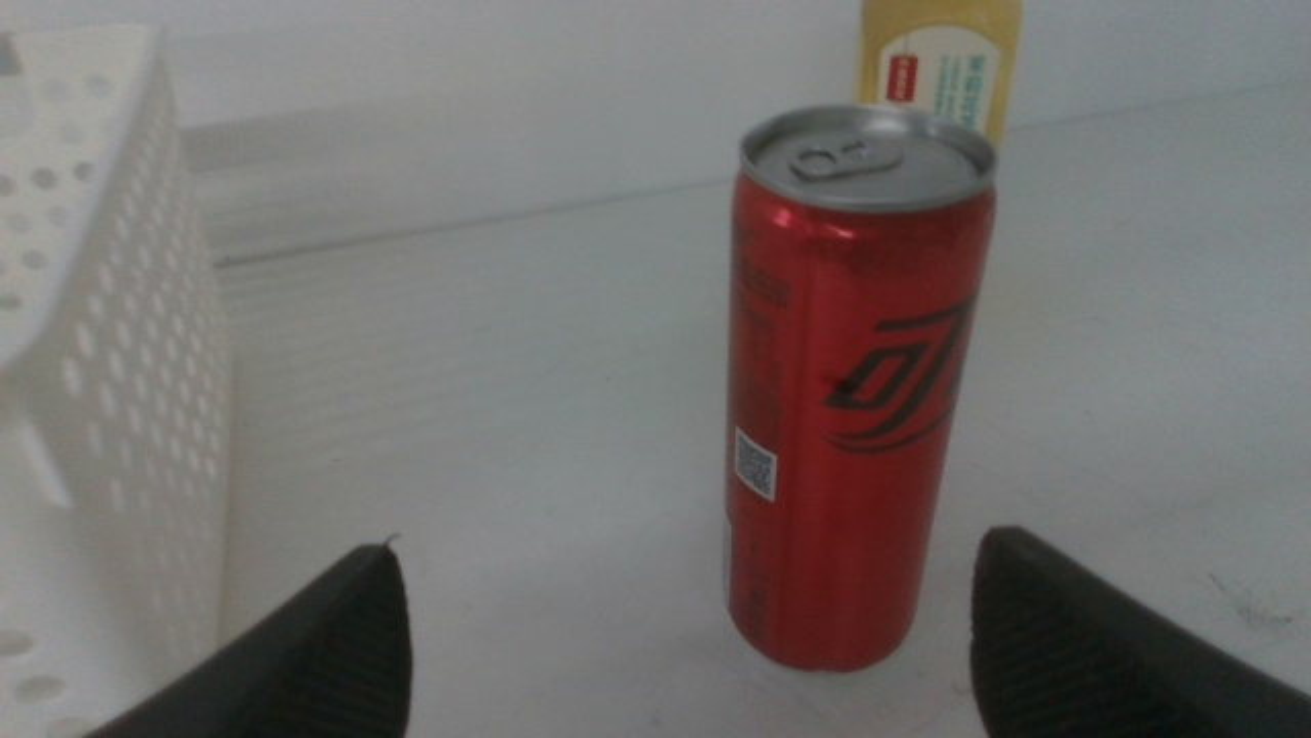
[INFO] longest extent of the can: 5.9 inches
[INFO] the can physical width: 2.1 inches
